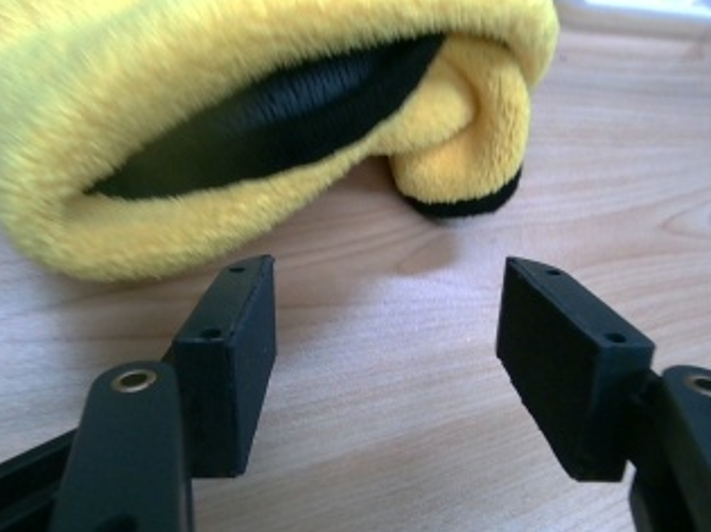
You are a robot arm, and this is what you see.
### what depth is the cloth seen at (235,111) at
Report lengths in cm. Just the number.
9.7

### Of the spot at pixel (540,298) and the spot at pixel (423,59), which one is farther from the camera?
spot at pixel (423,59)

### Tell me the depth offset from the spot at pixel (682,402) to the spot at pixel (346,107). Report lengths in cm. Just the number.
4.3

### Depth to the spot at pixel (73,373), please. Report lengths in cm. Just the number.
11.1

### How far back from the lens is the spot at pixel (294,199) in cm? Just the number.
12.1

